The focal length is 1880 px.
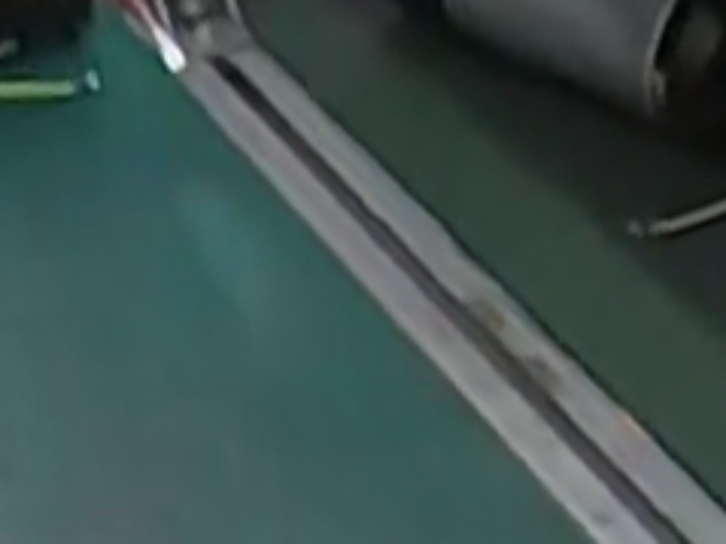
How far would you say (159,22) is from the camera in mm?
976

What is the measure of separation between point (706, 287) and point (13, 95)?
12.85 inches

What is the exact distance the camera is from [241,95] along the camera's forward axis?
89.5 centimetres

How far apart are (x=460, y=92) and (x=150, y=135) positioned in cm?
14.9

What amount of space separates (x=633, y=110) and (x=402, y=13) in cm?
19.8

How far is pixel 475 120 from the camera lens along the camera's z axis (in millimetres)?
898

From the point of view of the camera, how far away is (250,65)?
0.915 m

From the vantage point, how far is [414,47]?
0.996 m

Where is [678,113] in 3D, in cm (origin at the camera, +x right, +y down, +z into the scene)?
(13.9, -7.0, 81.9)

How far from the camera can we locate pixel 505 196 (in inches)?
33.71

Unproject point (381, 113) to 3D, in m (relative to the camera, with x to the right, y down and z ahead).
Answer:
(0.009, -0.080, 0.955)

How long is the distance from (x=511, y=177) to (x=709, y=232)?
0.119 meters

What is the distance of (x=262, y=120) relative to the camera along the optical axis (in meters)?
0.873

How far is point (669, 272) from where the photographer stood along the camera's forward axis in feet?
2.477

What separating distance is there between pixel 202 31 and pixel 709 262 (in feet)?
1.011

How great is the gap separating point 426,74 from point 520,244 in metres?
0.149

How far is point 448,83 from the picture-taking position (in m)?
0.926

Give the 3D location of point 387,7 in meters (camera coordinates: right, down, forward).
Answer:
(0.013, -0.139, 0.994)
